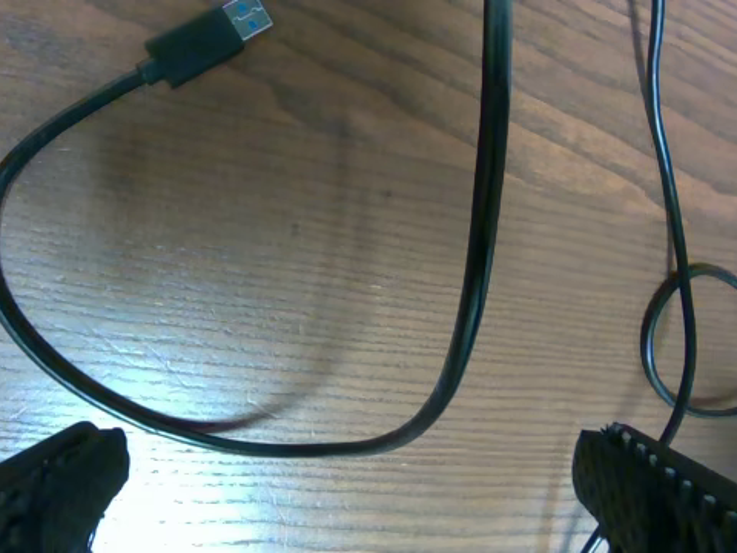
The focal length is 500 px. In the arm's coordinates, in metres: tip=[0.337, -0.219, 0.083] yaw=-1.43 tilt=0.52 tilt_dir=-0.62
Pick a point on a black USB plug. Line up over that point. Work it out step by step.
Black USB plug: pixel (204, 40)
Where the gripper would land: (257, 348)
Offset right in the picture ≈ -0.018 m
Offset up in the picture ≈ 0.103 m
Picture right, in the arm's axes = (cos(yaw), sin(yaw)) = (cos(-1.43), sin(-1.43)) = (0.140, -0.990)
Picture up, in the arm's axes = (-sin(yaw), cos(yaw)) = (0.990, 0.140)
Move = offset right × picture right + offset up × picture up = -0.018 × (0.140, -0.990) + 0.103 × (0.990, 0.140) = (0.099, 0.032) m
Target = tip + move = (0.337, -0.219) + (0.099, 0.032) = (0.436, -0.187) m
Length of the move = √(0.099² + 0.032²) = 0.104 m
Lined up before moving (within 0.02 m)? 0.104 ≥ 0.02, so no
